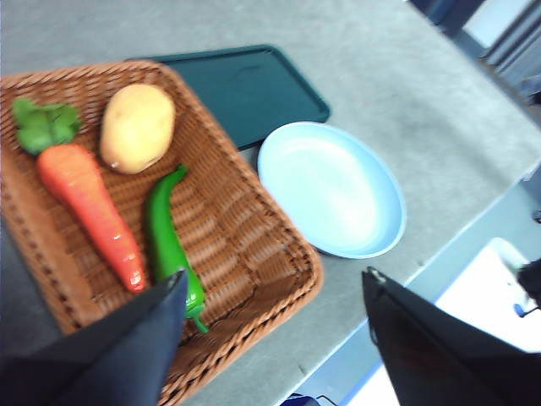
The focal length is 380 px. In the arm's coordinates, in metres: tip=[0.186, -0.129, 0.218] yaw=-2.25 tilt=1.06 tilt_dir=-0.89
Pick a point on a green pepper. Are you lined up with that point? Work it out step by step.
Green pepper: at (165, 239)
Where the gripper would land if it went straight down: (194, 381)
Offset right in the image ≈ -0.035 m
Offset up in the image ≈ 0.110 m
Image right, in the arm's axes = (cos(yaw), sin(yaw)) = (cos(-2.25), sin(-2.25)) = (-0.628, -0.778)
Image up, in the arm's axes = (-sin(yaw), cos(yaw)) = (0.778, -0.628)
Move = offset right · image right + offset up · image up = -0.035 · (-0.628, -0.778) + 0.110 · (0.778, -0.628) = (0.108, -0.042) m
Goal = tip + move = (0.186, -0.129) + (0.108, -0.042) = (0.294, -0.171) m
Length of the move = √(0.108² + (-0.042)²) = 0.116 m
Lined up (within 0.02 m)? 0.116 ≥ 0.02, so no
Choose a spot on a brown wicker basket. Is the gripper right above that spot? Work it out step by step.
Brown wicker basket: at (246, 255)
Where the gripper would land if it went straight down: (194, 381)
Offset right in the image ≈ 0.042 m
Offset up in the image ≈ 0.125 m
Image right, in the arm's axes = (cos(yaw), sin(yaw)) = (cos(-2.25), sin(-2.25)) = (-0.628, -0.778)
Image up, in the arm's axes = (-sin(yaw), cos(yaw)) = (0.778, -0.628)
Move = offset right · image right + offset up · image up = 0.042 · (-0.628, -0.778) + 0.125 · (0.778, -0.628) = (0.071, -0.111) m
Goal = tip + move = (0.186, -0.129) + (0.071, -0.111) = (0.257, -0.240) m
Length of the move = √(0.071² + (-0.111)²) = 0.132 m
Lined up (within 0.02 m)? 0.132 ≥ 0.02, so no
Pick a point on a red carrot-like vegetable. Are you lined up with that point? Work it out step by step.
Red carrot-like vegetable: at (91, 212)
Where the gripper would land if it went straight down: (194, 381)
Offset right in the image ≈ -0.093 m
Offset up in the image ≈ 0.119 m
Image right, in the arm's axes = (cos(yaw), sin(yaw)) = (cos(-2.25), sin(-2.25)) = (-0.628, -0.778)
Image up, in the arm's axes = (-sin(yaw), cos(yaw)) = (0.778, -0.628)
Move = offset right · image right + offset up · image up = -0.093 · (-0.628, -0.778) + 0.119 · (0.778, -0.628) = (0.151, -0.002) m
Goal = tip + move = (0.186, -0.129) + (0.151, -0.002) = (0.337, -0.131) m
Length of the move = √(0.151² + (-0.002)²) = 0.151 m
Lined up (within 0.02 m)? 0.151 ≥ 0.02, so no
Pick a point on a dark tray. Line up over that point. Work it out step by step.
Dark tray: at (241, 89)
Where the gripper would land if it went straight down: (194, 381)
Offset right in the image ≈ 0.025 m
Offset up in the image ≈ 0.393 m
Image right, in the arm's axes = (cos(yaw), sin(yaw)) = (cos(-2.25), sin(-2.25)) = (-0.628, -0.778)
Image up, in the arm's axes = (-sin(yaw), cos(yaw)) = (0.778, -0.628)
Move = offset right · image right + offset up · image up = 0.025 · (-0.628, -0.778) + 0.393 · (0.778, -0.628) = (0.290, -0.266) m
Goal = tip + move = (0.186, -0.129) + (0.290, -0.266) = (0.476, -0.395) m
Length of the move = √(0.290² + (-0.266)²) = 0.394 m
Lined up before the move (within 0.02 m)? 0.394 ≥ 0.02, so no
